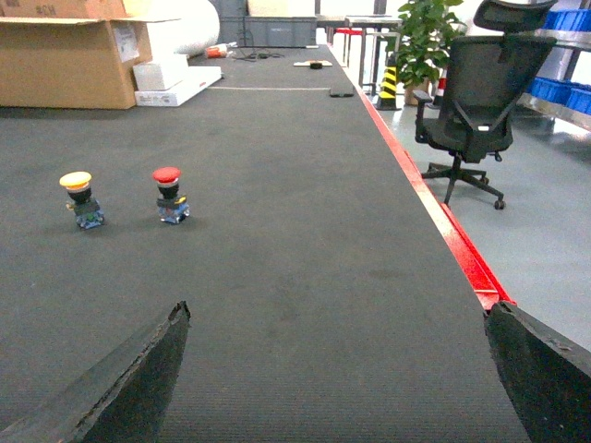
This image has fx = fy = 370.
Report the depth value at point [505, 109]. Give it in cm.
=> 204.6 centimetres
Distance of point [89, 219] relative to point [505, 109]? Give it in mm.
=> 2186 millimetres
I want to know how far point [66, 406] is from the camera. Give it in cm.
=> 6.4 centimetres
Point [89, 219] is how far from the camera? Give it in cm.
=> 54.4 centimetres
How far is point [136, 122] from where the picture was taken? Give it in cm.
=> 105.2 centimetres
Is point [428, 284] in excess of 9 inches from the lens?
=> yes
